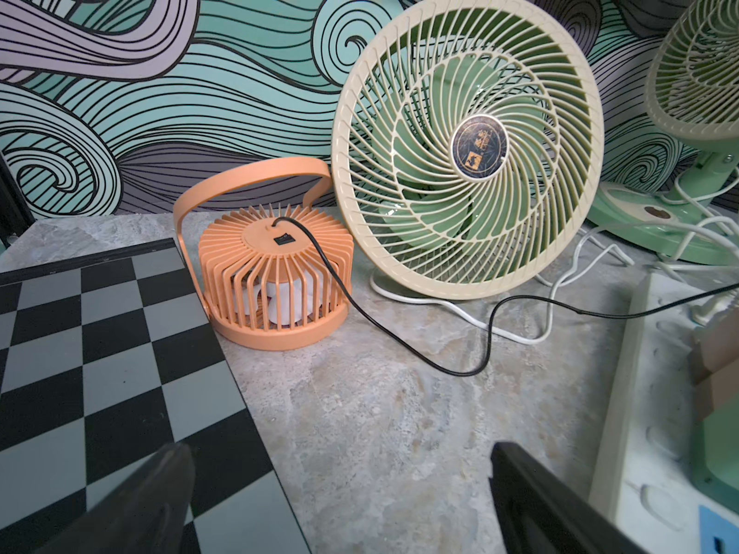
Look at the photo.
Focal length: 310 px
Is it more than 30 in from the camera to pixel [525, 268]?
[a] Yes [b] No
=> [b] No
If I'm looking through this camera, how far away is pixel [564, 126]?
[a] 10.8 in [b] 21.6 in
=> [a] 10.8 in
Depth reading at pixel [89, 323]?
[a] 4.1 in [b] 12.7 in [c] 7.3 in [d] 2.4 in
=> [c] 7.3 in
From where this photo was taken, how far away is pixel [613, 153]?
[a] 48.8 in [b] 23.8 in
=> [b] 23.8 in
Give the depth of pixel [253, 116] relative to the camera.
[a] 31.8 in [b] 64.2 in [c] 129.7 in [d] 15.7 in
=> [d] 15.7 in
From this vantage point, how far off is pixel [106, 305]?
[a] 4.3 in [b] 7.8 in [c] 2.3 in
=> [b] 7.8 in
